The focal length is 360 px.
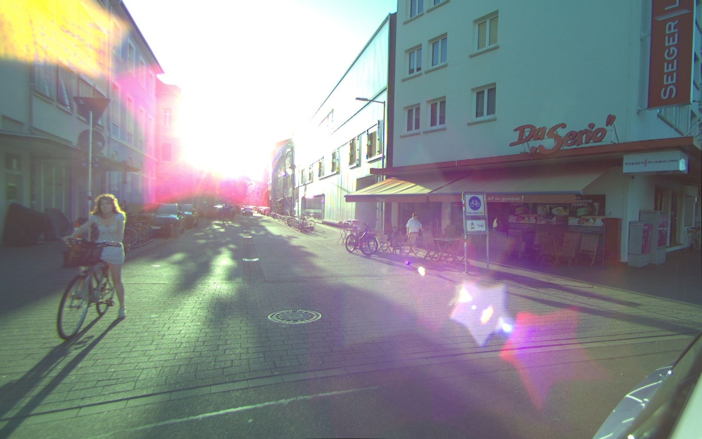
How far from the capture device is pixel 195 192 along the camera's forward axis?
57.6 meters

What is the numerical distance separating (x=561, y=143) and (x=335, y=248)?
893 cm

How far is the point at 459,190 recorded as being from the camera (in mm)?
12276

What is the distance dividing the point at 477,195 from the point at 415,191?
162 inches

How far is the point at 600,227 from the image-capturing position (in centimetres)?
1152

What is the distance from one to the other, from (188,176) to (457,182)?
44546 millimetres

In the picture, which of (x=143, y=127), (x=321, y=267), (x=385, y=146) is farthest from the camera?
(x=143, y=127)

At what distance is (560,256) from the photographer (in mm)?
12546

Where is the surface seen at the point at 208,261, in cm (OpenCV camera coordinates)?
(-414, 134, 1090)

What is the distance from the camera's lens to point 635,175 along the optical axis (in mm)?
11415

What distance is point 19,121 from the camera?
11996 millimetres

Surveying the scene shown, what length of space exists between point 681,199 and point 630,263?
330 inches

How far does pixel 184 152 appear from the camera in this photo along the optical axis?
45.6 m

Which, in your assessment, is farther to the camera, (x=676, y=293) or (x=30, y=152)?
(x=30, y=152)

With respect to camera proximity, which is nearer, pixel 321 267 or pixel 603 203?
pixel 321 267

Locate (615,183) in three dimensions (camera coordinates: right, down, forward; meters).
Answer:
(8.61, -0.99, 11.60)

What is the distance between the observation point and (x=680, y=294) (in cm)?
731

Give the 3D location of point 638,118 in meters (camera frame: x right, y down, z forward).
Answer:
(9.17, -2.93, 11.40)

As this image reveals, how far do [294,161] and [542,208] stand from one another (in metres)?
47.0

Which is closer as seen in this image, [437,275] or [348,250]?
[437,275]

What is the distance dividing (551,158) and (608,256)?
3.51m

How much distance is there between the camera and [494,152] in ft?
48.5

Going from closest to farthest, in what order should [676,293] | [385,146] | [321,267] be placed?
[676,293], [321,267], [385,146]
